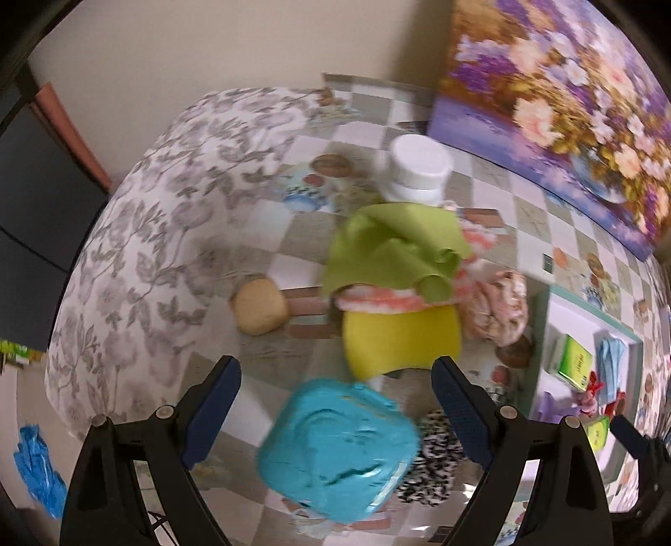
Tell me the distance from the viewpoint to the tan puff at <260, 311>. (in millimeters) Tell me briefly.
About 221 mm from the camera.
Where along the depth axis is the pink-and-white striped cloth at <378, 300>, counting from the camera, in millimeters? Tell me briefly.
190 mm.
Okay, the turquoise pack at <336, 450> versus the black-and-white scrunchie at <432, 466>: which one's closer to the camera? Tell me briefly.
The turquoise pack is the nearer one.
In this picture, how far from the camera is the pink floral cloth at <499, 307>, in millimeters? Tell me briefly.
205 mm or so.
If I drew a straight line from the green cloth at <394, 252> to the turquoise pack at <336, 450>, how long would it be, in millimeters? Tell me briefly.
About 135 mm, straight-line.
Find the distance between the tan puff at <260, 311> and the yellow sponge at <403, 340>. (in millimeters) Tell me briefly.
Roughly 125 mm.
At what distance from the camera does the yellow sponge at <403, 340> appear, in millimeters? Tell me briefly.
Depth: 196 mm.
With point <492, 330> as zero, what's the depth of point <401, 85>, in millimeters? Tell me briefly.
Around 85 mm deeper.
